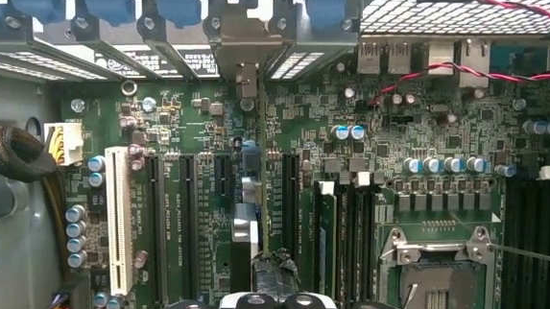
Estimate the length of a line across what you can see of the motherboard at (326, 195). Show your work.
Actual size ≈ 27.1 cm
Edges: (67, 189), (505, 200)
Size in pixels = sqrt((505 - 67)^2 + (200 - 189)^2) = 438 px
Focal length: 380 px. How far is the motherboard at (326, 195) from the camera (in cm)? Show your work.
Distance from the camera = focal length * actual size / size in pixels = 380 * 27.1 / 438 = 23.5 cm
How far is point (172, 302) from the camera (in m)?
0.232
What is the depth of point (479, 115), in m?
0.233
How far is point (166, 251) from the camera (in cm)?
23.0
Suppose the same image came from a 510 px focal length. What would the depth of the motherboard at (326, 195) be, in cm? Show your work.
Distance from the camera = focal length * actual size / size in pixels = 510 * 27.1 / 438 = 31.6 cm
